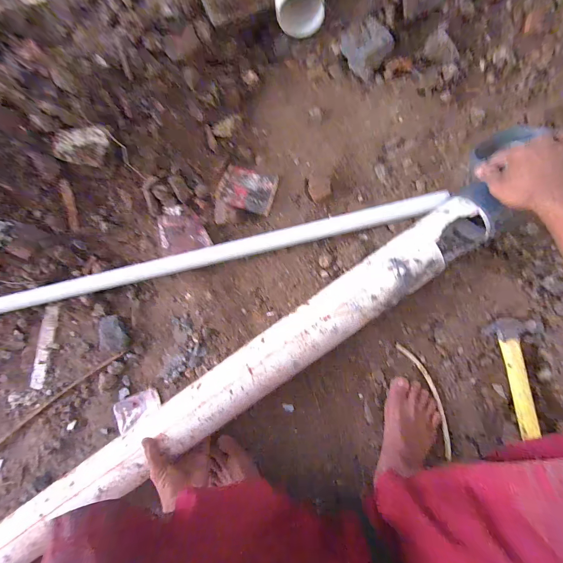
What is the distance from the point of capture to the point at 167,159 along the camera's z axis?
1.809ft

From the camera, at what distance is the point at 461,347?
51.6 cm

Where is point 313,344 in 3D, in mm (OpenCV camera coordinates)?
(51, 102, 448)

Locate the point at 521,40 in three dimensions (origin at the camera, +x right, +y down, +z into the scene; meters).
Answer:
(0.489, -0.490, 0.563)

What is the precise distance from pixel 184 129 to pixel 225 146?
85mm

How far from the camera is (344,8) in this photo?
57.7 cm

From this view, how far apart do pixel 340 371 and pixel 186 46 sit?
71.7cm

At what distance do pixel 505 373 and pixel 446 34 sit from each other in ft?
2.20

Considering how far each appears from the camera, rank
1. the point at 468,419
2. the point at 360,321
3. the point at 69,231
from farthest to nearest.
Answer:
the point at 69,231 > the point at 468,419 > the point at 360,321

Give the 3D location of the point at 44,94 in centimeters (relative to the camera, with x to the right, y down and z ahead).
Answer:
(-42.7, -33.7, 49.9)

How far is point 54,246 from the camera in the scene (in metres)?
0.57

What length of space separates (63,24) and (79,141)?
19.51 inches

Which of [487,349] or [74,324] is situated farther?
[74,324]

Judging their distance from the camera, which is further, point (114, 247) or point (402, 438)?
point (114, 247)

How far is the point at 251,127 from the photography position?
23.42 inches

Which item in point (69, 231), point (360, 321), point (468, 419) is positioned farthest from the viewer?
point (69, 231)

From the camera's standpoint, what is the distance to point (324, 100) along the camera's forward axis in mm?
589

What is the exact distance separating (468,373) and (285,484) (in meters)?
0.40

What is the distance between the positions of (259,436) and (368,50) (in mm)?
803

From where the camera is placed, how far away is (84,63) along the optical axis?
1.680ft

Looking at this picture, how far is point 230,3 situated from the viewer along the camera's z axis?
0.56m

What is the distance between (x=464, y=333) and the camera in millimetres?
514
